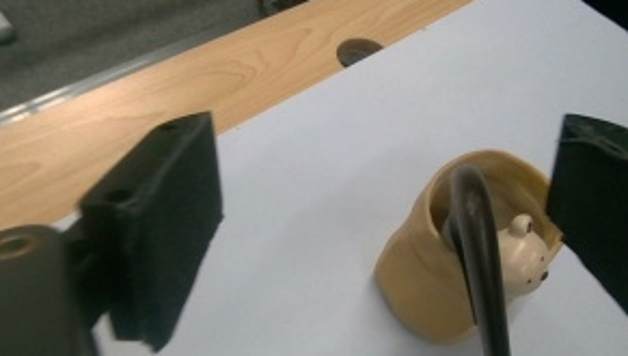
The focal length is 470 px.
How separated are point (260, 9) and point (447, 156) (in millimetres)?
1184

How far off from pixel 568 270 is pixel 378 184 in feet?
0.444

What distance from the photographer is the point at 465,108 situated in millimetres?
360

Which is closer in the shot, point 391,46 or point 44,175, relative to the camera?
point 44,175

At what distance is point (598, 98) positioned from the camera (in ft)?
1.273

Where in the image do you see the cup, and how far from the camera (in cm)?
[428, 277], 21.6 cm

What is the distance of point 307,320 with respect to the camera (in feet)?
0.830

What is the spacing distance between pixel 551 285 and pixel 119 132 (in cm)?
30.3

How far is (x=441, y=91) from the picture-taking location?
1.204 ft

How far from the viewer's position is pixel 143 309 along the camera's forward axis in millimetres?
78

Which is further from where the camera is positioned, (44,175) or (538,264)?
(44,175)

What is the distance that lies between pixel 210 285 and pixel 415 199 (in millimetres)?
139

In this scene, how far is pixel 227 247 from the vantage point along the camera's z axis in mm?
272

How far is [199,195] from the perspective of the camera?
0.097 meters

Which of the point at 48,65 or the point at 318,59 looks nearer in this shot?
the point at 318,59

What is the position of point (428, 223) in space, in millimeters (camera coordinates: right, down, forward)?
(51, 20, 206)

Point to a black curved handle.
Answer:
(480, 253)

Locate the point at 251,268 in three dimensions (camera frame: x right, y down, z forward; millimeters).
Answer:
(-34, 51, 266)

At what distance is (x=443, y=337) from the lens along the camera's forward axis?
239 mm
